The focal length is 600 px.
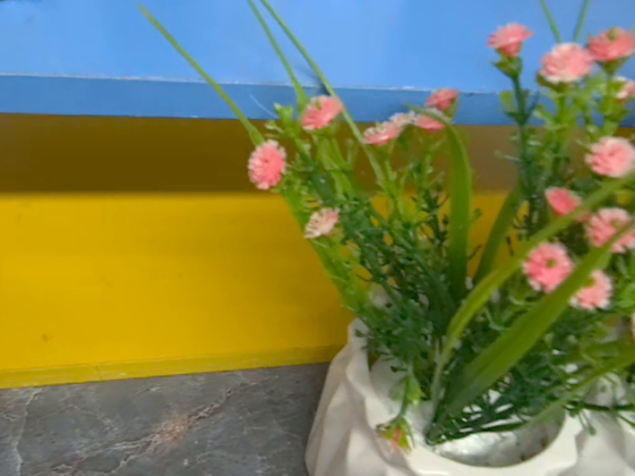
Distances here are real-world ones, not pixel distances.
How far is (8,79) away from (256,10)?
8.6cm

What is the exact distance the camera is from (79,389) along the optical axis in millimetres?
259

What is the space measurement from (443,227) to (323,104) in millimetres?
46

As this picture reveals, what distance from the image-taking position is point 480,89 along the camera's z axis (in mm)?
206

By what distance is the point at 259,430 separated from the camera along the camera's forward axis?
0.856ft

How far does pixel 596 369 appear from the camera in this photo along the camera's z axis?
0.456 feet

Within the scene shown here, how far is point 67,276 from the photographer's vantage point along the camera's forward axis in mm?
286

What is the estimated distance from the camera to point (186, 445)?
25.0 centimetres

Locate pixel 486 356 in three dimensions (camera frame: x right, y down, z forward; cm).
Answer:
(4.0, 2.7, 14.2)

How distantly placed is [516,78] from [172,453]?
190 millimetres

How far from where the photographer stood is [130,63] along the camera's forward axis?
18.0 centimetres

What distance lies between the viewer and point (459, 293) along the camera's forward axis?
0.158m

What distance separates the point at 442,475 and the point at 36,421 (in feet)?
0.560

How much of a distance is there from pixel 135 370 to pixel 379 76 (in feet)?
0.524

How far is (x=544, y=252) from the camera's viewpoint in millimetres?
128

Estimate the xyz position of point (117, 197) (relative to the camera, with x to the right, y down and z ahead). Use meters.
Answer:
(-0.108, -0.019, 0.328)

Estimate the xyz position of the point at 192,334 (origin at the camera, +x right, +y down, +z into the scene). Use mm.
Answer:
(-59, 43, 278)
